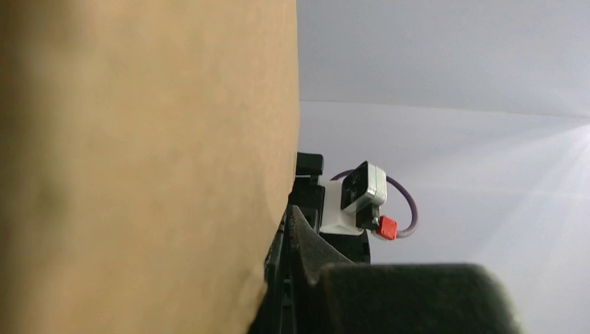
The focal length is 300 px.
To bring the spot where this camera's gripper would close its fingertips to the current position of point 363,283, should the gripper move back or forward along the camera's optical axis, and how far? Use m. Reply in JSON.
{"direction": "back", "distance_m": 0.116}

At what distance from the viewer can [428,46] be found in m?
0.671

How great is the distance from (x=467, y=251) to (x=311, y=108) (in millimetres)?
556

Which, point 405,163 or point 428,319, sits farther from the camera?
point 405,163

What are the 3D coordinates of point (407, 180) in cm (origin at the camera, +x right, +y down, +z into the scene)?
(31.5, 2.8, 80.3)

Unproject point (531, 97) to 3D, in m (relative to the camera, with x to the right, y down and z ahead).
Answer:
(0.660, -0.199, 0.810)

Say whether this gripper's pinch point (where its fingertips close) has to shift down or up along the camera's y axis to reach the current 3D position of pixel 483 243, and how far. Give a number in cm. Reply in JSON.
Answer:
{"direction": "down", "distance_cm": 16.2}

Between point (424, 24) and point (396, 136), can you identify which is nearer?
point (424, 24)

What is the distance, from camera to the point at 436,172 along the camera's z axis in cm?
80.3

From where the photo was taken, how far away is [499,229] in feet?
2.400

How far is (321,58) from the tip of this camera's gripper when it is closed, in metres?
0.655

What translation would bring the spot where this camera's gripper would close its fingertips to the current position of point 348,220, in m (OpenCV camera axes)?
(0.059, 0.031, 0.137)

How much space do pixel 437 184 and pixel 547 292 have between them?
32.7 cm

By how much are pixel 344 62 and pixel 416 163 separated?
1.098ft

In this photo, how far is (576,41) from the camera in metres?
0.624

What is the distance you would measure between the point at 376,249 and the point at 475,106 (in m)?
0.522

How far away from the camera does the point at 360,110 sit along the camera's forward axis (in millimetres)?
890

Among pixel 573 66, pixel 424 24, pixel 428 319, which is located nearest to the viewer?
pixel 428 319

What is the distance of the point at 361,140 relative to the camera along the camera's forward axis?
857 millimetres

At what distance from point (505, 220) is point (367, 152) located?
37.7cm

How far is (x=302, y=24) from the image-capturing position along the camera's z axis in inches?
25.12

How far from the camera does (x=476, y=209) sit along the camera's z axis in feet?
2.472

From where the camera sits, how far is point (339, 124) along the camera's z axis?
0.879m

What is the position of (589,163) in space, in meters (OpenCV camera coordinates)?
(0.785, -0.016, 0.778)

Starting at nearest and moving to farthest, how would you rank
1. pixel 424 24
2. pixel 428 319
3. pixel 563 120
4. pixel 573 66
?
1. pixel 428 319
2. pixel 424 24
3. pixel 573 66
4. pixel 563 120

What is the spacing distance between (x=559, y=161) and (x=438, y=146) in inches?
12.23

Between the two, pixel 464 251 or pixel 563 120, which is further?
pixel 563 120
